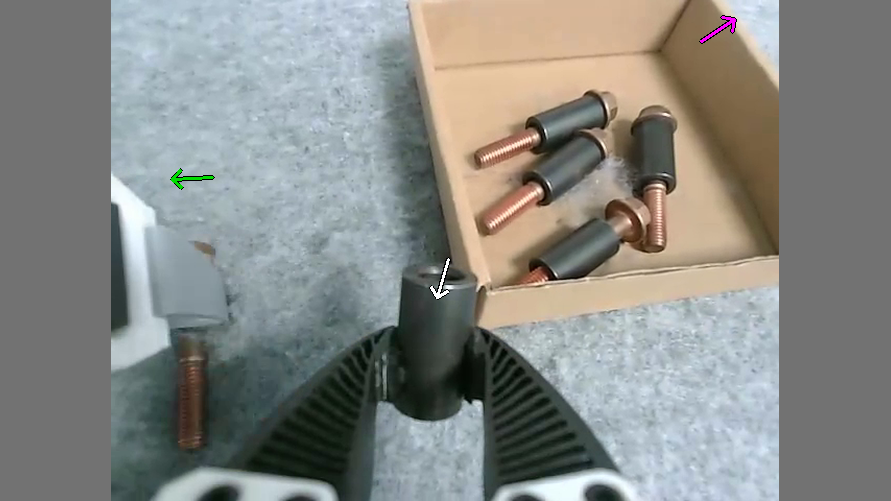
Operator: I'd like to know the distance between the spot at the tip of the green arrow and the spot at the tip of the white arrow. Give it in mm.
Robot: approximately 157 millimeters
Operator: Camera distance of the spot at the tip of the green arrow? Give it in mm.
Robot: approximately 205 millimeters
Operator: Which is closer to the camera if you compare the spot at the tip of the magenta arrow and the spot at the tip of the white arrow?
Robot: the spot at the tip of the white arrow
